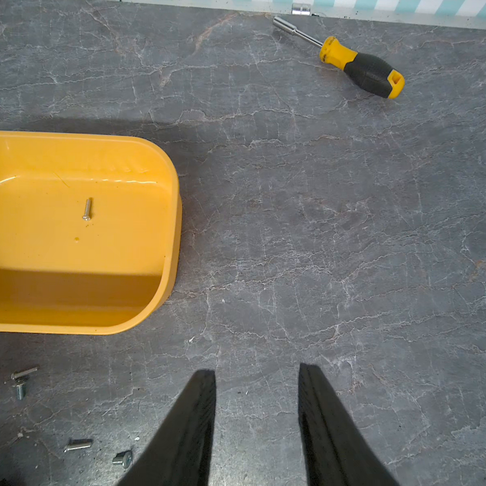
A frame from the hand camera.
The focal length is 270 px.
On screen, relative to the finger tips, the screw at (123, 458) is lower.
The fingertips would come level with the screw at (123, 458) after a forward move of 7.6 centimeters.
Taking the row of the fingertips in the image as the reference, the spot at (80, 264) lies above it.
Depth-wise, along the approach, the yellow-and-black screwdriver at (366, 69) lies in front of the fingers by 31.6 centimeters.
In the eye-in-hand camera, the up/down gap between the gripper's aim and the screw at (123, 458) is 19.8 centimeters down.
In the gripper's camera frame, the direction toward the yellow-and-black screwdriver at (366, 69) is up.
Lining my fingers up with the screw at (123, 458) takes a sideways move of 12.5 centimeters left.
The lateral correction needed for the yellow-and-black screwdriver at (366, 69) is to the right.
